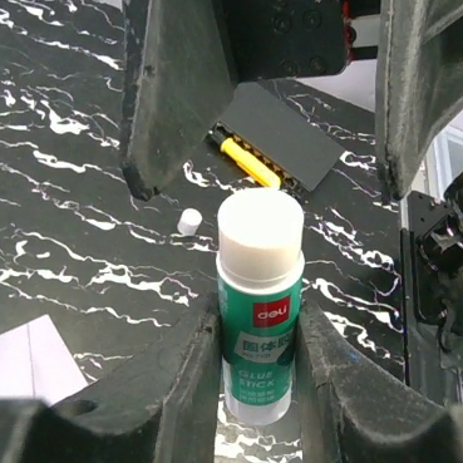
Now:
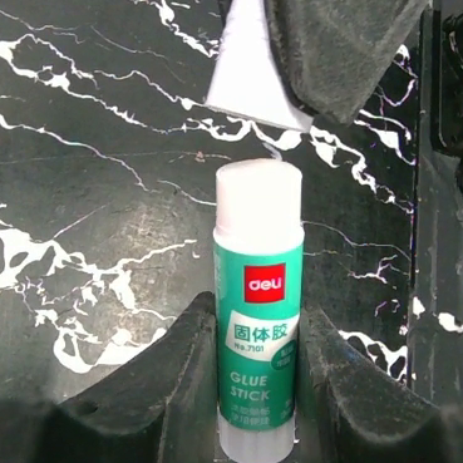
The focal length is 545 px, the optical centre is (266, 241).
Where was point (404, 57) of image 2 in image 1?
[390, 263]
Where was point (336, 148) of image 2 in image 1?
[346, 325]
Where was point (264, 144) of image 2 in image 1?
hidden
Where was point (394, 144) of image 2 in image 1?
[387, 320]
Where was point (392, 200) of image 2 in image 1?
[387, 356]
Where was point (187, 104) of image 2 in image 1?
hidden
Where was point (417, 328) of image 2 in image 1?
hidden
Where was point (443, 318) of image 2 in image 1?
hidden
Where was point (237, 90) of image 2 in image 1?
moved
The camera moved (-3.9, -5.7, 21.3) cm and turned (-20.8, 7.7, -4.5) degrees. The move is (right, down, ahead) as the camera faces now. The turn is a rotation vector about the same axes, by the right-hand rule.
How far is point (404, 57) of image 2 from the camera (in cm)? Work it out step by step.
In image 1: (390, 263)
Lens distortion: small
Corrected for the turn = (390, 263) rotated by (20.8, -7.7, 4.5) degrees = (324, 68)
Shift in x = 324 − 404 = -80 px
Pixels from centre = 324 − 266 = 58 px
Depth = (focal length × move right − pixels from centre × move ahead) ÷ shift = (545 × (-3.9) − 58 × 21.3) ÷ (-80) = (-2125.5 − 1235.4) ÷ (-80) = -3360.9 ÷ (-80) = 42.0 cm
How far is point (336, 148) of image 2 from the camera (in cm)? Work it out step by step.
In image 1: (346, 325)
Lens distortion: small
Corrected for the turn = (346, 325) rotated by (20.8, -7.7, 4.5) degrees = (273, 128)
Shift in x = 273 − 336 = -63 px
Pixels from centre = 273 − 266 = 7 px
Depth = (focal length × move right − pixels from centre × move ahead) ÷ shift = (545 × (-3.9) − 7 × 21.3) ÷ (-63) = (-2125.5 − 149.1) ÷ (-63) = -2274.6 ÷ (-63) = 36.1 cm
